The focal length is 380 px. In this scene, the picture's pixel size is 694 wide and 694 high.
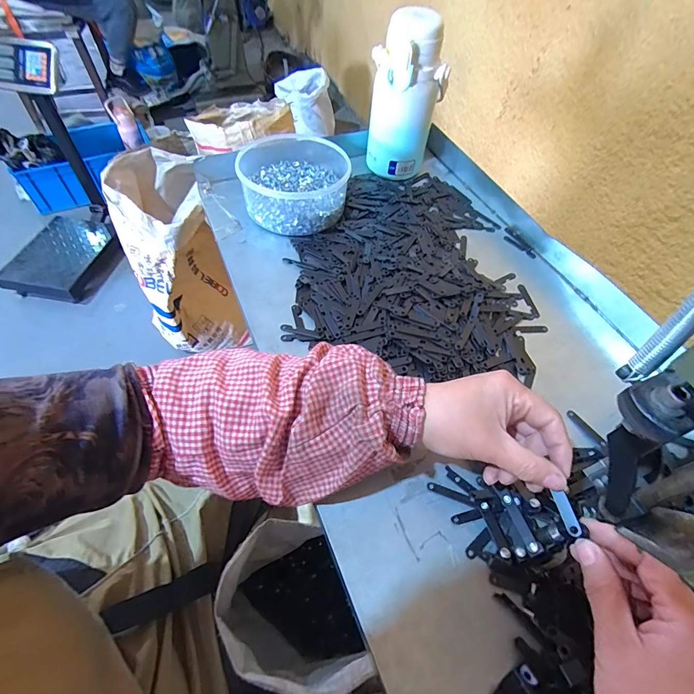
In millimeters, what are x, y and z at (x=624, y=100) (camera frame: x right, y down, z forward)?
(742, -659, 1020)

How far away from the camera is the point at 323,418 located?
0.949 feet

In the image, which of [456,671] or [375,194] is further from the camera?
[375,194]

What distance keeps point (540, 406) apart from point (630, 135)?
3.767ft

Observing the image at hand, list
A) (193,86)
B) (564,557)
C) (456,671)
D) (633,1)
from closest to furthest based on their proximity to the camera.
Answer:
1. (456,671)
2. (564,557)
3. (633,1)
4. (193,86)

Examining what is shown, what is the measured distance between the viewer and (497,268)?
50.1 centimetres

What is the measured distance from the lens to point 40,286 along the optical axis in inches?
55.44

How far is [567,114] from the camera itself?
1.191m

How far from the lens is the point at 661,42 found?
93.3cm

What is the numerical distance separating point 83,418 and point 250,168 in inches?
16.49

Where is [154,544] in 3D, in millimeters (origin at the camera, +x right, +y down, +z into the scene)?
(-231, 236, 457)

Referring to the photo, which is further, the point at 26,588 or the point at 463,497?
the point at 463,497

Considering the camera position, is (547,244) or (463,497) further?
(547,244)

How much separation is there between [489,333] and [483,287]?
69 millimetres

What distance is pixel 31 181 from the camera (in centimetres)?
164.4

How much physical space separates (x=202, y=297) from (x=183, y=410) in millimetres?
1130

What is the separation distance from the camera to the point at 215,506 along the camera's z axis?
0.522 m

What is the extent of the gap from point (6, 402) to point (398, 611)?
0.964ft

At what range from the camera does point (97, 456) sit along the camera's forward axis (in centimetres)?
25.3

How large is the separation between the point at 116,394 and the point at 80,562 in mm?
256

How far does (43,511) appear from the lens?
237mm

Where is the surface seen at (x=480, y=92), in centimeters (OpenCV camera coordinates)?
(52.5, -99.9, 149.5)

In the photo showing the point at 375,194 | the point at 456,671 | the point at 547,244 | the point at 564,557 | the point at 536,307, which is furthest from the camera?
the point at 375,194
